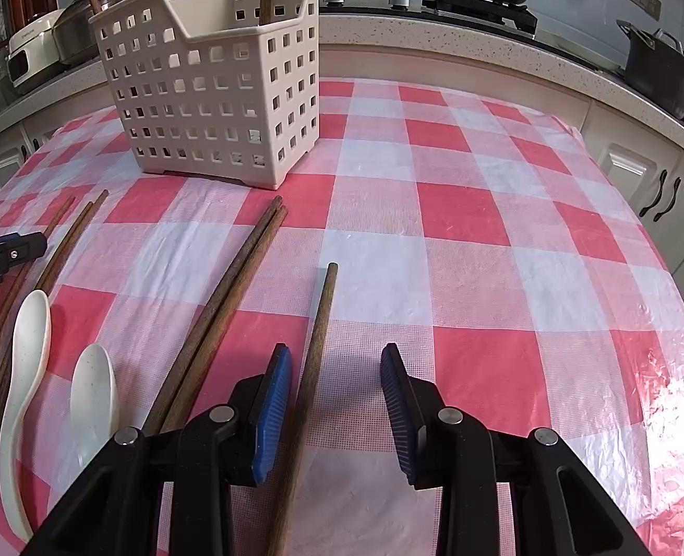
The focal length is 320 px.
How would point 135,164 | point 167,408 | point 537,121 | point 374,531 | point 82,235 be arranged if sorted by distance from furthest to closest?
1. point 537,121
2. point 135,164
3. point 82,235
4. point 167,408
5. point 374,531

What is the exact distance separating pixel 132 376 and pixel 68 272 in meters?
0.108

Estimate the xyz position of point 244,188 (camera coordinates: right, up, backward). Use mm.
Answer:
(-66, 61, -207)

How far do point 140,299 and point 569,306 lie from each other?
236 millimetres

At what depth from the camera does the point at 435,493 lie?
9.6 centimetres

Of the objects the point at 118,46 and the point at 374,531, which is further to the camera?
the point at 118,46

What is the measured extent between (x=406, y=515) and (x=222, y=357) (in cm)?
9.9

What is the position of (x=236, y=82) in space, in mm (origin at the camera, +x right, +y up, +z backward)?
(-57, 107, -147)

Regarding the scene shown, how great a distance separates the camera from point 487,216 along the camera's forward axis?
0.193 meters

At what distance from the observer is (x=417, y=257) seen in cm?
16.9

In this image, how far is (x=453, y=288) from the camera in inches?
6.14

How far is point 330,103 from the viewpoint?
1.021 feet

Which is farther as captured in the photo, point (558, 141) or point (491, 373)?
point (558, 141)

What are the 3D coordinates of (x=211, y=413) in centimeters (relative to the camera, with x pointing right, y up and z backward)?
(-3.5, -3.6, -7.6)

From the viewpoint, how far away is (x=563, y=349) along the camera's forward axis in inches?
5.22

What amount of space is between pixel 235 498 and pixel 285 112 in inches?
7.93

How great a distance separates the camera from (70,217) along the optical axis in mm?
198

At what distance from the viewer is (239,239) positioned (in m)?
0.176

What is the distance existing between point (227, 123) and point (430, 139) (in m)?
0.175

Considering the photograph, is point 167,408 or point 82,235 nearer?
point 167,408

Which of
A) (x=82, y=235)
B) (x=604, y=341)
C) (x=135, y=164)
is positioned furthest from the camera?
(x=135, y=164)

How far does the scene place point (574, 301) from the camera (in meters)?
0.151

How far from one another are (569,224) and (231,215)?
0.238 meters
